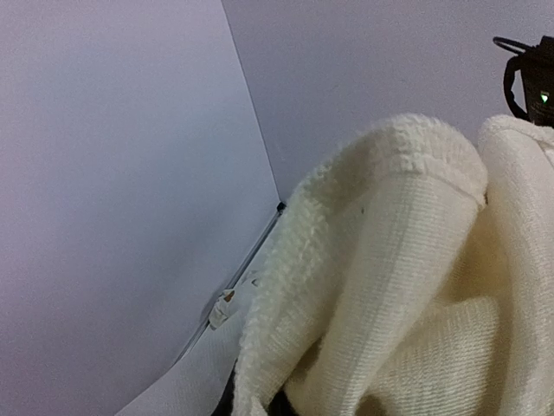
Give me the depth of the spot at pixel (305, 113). About 768 millimetres.
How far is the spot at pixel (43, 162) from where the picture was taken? About 352 millimetres.
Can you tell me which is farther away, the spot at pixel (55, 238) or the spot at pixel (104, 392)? The spot at pixel (104, 392).
